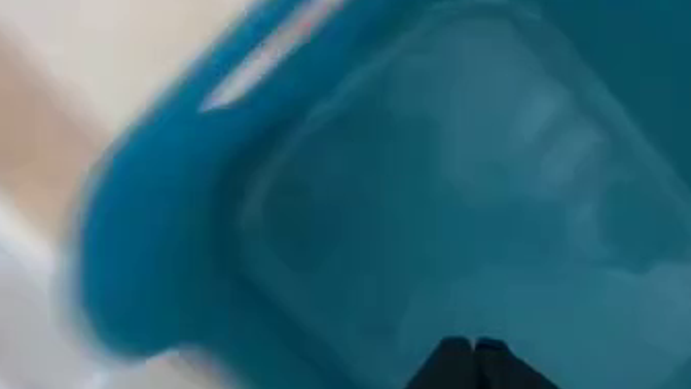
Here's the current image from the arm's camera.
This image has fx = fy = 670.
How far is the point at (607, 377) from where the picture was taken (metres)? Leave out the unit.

0.206

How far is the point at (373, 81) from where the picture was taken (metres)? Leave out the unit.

0.203

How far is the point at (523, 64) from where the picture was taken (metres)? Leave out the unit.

0.200

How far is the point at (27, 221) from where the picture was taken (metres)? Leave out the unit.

0.214

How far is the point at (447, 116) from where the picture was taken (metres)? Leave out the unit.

0.203

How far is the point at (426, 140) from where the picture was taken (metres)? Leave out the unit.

0.203

